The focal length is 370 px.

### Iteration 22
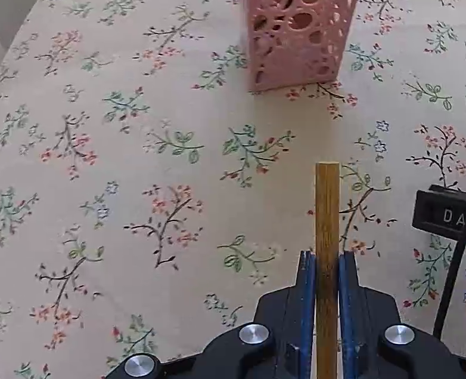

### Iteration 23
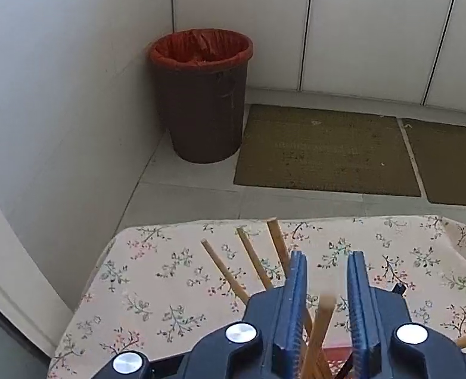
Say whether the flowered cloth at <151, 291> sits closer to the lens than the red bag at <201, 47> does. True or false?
True
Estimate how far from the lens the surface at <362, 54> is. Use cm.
96.8 cm
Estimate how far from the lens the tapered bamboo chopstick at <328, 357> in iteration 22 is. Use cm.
11.6 cm
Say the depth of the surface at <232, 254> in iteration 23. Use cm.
45.7 cm
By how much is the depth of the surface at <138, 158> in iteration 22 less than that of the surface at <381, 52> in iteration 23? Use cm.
69.3 cm
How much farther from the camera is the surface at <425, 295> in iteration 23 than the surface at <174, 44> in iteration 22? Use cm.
9.6 cm
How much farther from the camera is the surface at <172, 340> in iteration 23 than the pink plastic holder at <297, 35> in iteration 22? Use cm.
16.8 cm
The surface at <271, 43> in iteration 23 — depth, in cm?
100.5 cm
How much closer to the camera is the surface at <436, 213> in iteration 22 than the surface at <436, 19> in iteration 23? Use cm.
67.7 cm
